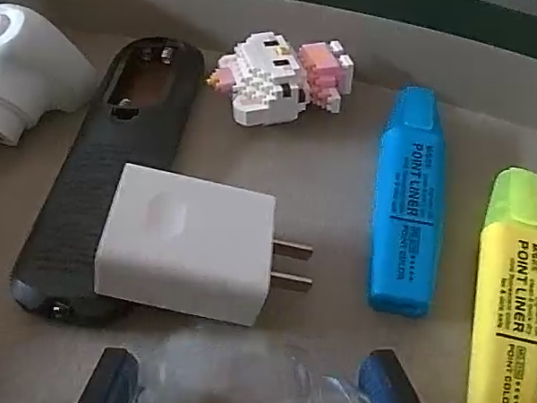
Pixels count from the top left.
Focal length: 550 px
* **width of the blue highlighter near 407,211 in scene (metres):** 0.024
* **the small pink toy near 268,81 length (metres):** 0.059
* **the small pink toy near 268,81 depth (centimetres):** 20.5
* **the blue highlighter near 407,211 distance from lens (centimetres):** 17.5
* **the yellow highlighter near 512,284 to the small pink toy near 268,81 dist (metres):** 0.115
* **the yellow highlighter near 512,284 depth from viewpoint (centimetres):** 15.5
